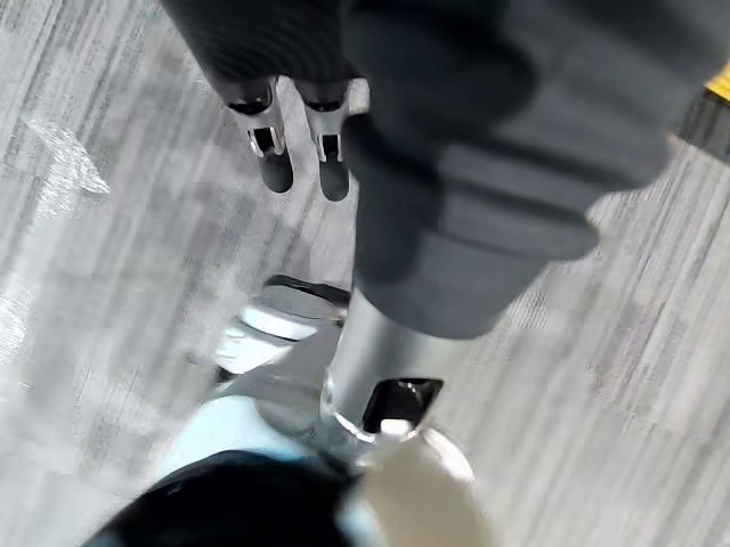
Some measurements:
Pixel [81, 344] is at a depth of 56.2 centimeters.
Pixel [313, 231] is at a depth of 53.0 centimeters.
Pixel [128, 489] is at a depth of 57.7 centimeters.
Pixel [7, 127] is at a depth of 51.0 centimeters.
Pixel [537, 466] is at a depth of 58.2 centimeters.
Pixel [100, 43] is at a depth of 50.6 centimeters.
